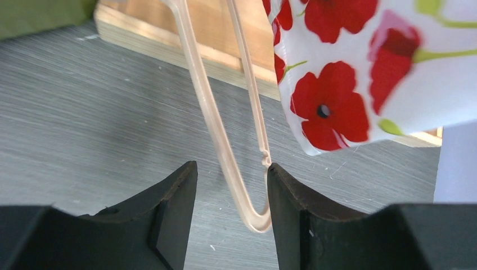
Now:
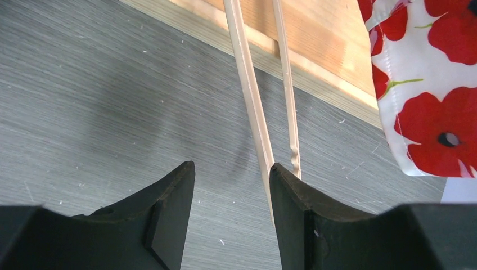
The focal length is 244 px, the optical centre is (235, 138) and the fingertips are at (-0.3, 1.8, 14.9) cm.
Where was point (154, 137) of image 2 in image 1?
[140, 154]
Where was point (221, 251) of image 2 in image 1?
[212, 257]
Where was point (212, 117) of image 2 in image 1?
[193, 132]
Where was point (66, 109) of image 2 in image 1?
[61, 135]
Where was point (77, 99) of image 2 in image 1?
[70, 126]
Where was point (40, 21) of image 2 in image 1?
[35, 63]
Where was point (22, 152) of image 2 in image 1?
[24, 175]
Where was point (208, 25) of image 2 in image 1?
[177, 51]
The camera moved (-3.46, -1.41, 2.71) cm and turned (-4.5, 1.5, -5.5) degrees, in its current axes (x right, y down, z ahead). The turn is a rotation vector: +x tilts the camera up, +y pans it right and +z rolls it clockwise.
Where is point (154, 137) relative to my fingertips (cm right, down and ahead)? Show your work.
In image 1: (140, 154)
Lens distortion: small
With the camera's turn undone = (140, 154) rotated by (4.5, -1.5, 5.5) degrees = (132, 125)
Shift in x = 132 - 154 = -22 px
Pixels from centre = 132 - 235 = -103 px
Depth = (focal length * move right - pixels from centre * move ahead) / shift = (244 * (-3.46) - (-103) * 2.71) / (-22) = (-844.24 - (-279.13)) / (-22) = -565.11 / (-22) = 25.7 cm
Right of the camera = (x - centre x) * depth / focal length = (154 - 235) * 25.7 / 244 = -8.5 cm
Down from the camera = (y - centre y) * depth / focal length = (137 - 138) * 25.7 / 244 = -0.1 cm
From the fingertips = (right, down, depth) - fingertips = (-8.5, -0.1, 25.7) - (-0.3, 1.8, 14.9) = (-8.2, -1.9, 10.8) cm
Is that point where the fingertips would close? no
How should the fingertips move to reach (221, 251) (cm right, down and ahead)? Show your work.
In image 1: (212, 257)
Lens distortion: small
With the camera's turn undone = (212, 257) rotated by (4.5, -1.5, 5.5) degrees = (196, 232)
Shift in x = 196 - 221 = -25 px
Pixels from centre = 196 - 235 = -39 px
Depth = (focal length * move right - pixels from centre * move ahead) / shift = (244 * (-3.46) - (-39) * 2.71) / (-25) = (-844.24 - (-105.69)) / (-25) = -738.55 / (-25) = 29.5 cm
Right of the camera = (x - centre x) * depth / focal length = (221 - 235) * 29.5 / 244 = -1.7 cm
Down from the camera = (y - centre y) * depth / focal length = (251 - 138) * 29.5 / 244 = 13.7 cm
From the fingertips = (right, down, depth) - fingertips = (-1.7, 13.7, 29.5) - (-0.3, 1.8, 14.9) = (-1.4, 11.9, 14.6) cm
Is that point where the fingertips would close? no
